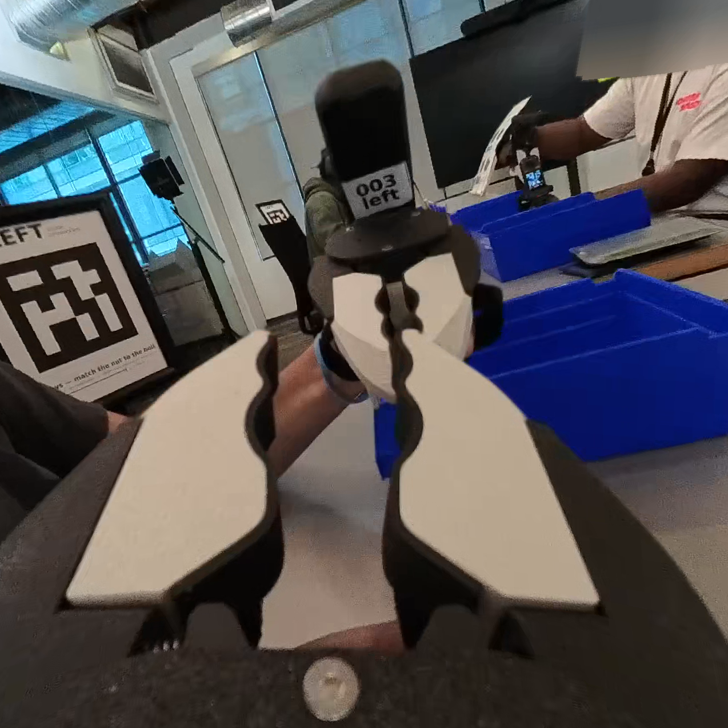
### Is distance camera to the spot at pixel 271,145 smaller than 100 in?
no

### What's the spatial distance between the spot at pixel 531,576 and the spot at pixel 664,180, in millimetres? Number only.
1288

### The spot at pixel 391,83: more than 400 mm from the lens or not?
no

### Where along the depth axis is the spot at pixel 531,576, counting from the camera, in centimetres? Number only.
6.6

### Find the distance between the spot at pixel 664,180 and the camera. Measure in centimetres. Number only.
108.8

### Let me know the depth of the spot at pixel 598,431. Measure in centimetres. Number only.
38.8

